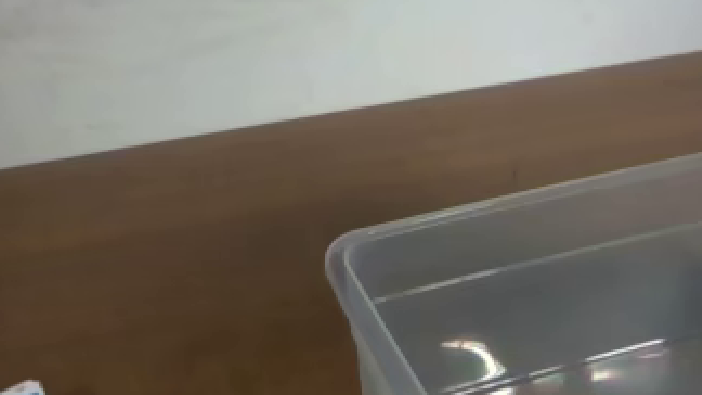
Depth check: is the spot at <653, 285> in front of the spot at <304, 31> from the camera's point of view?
Yes
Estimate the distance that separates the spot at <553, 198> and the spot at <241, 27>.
About 0.359 meters.
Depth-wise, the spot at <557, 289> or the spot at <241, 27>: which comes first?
The nearer one is the spot at <557, 289>.
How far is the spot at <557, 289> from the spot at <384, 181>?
0.219 meters or so.
